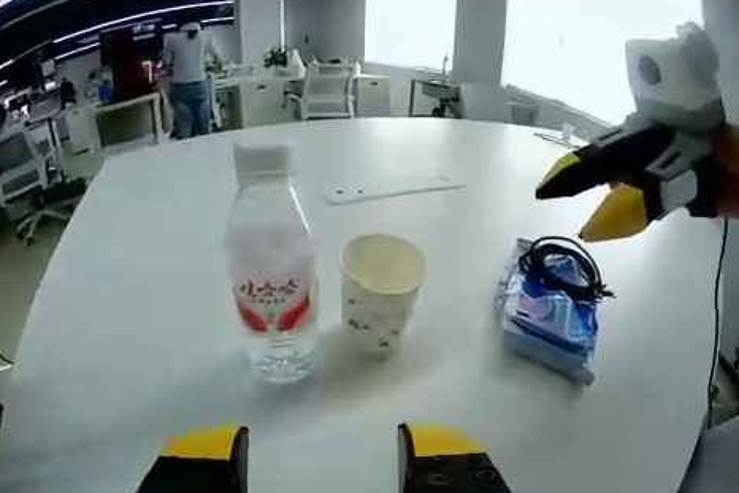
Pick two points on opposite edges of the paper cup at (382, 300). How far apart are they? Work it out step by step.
Physical size ≈ 9.5 cm
Opposite edges: (382, 235), (382, 354)
Size in the image = 354 - 235 = 119 px
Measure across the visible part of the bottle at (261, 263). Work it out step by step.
Physical size ≈ 4.7 cm
Opposite edges: (230, 268), (315, 255)
Size in the image = sqrt((315 - 230)^2 + (268 - 255)^2) = 86 px
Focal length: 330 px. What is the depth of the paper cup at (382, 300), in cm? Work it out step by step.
Depth = focal length * physical size / size in the image = 330 * 9.5 / 119 = 26.3 cm
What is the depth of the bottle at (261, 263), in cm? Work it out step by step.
Depth = focal length * physical size / size in the image = 330 * 4.7 / 86 = 18.0 cm
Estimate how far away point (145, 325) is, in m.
0.289
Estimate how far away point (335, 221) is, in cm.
44.8
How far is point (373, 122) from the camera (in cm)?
100.1
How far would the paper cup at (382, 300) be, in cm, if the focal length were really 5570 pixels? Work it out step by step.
Depth = focal length * physical size / size in the image = 5570 * 9.5 / 119 = 444.7 cm
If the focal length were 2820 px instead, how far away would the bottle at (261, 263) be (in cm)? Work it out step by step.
Depth = focal length * physical size / size in the image = 2820 * 4.7 / 86 = 154.1 cm
